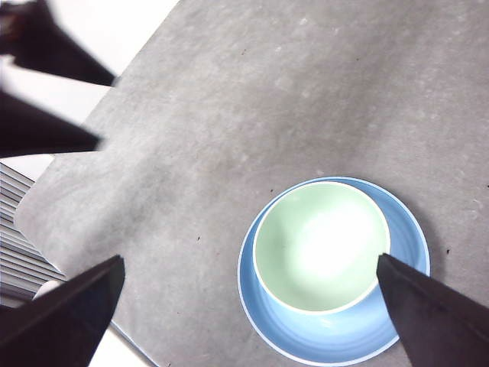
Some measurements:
Work out how much the end effector should move sideways and vertically to point at the plate near (335, 343). I'd say 8.1 cm to the right and 19.1 cm down.
how much to nudge the hand left or right for the bowl near (322, 246) That's 8.0 cm to the right.
Along the viewing direction, how far away is the plate near (335, 343)? Maybe 33.0 cm.
Along the direction of approach, how far does the bowl near (322, 246) lie ahead of the tips? 23.1 cm along the approach axis.
